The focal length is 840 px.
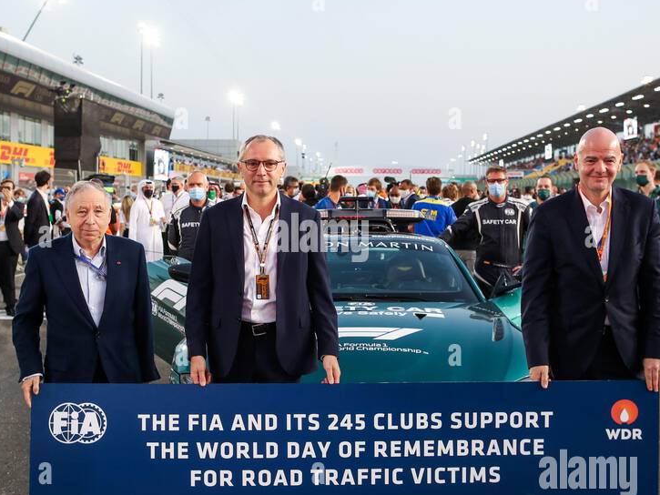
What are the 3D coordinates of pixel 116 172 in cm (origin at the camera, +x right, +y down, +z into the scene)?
(-1904, -666, 7440)

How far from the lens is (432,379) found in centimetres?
456

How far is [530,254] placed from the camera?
3.88 meters

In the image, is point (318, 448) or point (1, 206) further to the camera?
point (1, 206)

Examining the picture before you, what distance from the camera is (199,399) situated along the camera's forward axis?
346 cm

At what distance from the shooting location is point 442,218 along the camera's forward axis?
11325mm

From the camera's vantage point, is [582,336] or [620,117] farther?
[620,117]

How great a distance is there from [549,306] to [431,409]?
0.82m

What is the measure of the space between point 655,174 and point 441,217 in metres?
3.07

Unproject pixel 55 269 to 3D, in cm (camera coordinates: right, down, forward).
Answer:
(-128, 10, 388)

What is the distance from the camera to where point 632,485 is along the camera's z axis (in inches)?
140

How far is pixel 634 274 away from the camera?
3.80m

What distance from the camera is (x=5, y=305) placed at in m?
13.2

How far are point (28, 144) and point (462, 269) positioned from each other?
53645 mm

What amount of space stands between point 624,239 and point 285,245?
154 cm

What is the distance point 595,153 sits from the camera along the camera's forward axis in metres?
3.79

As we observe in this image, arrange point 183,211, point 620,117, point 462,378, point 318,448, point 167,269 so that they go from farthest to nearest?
point 620,117, point 183,211, point 167,269, point 462,378, point 318,448

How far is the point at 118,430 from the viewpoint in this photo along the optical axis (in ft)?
11.3

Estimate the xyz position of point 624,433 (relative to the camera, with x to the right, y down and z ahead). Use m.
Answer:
(1.26, 0.80, 3.56)

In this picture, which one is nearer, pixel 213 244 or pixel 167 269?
pixel 213 244

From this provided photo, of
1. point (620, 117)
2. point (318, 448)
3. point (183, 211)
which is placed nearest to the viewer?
point (318, 448)

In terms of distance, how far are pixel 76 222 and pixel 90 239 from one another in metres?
0.10

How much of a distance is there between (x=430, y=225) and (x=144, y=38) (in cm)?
4713
